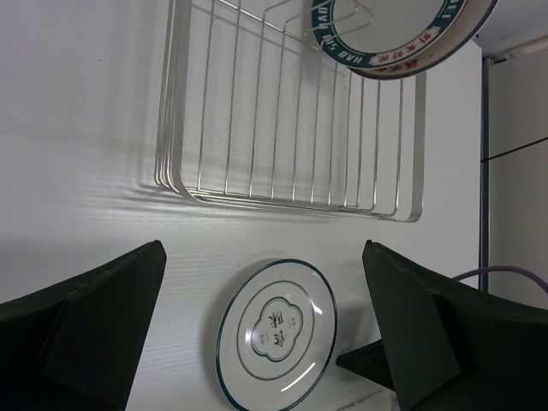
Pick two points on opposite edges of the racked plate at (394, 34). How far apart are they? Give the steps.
Physical size ≈ 19.2 cm
Edge pixels: (306, 39), (468, 39)
Apparent size = 468 - 306 = 162 px
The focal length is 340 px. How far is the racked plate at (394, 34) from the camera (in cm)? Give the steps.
Depth = focal length * physical size / apparent size = 340 * 19.2 / 162 = 40.3 cm
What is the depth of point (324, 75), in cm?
45.4
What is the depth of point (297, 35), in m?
0.425
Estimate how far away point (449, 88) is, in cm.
67.7
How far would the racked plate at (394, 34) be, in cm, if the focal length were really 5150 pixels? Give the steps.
Depth = focal length * physical size / apparent size = 5150 * 19.2 / 162 = 610.4 cm
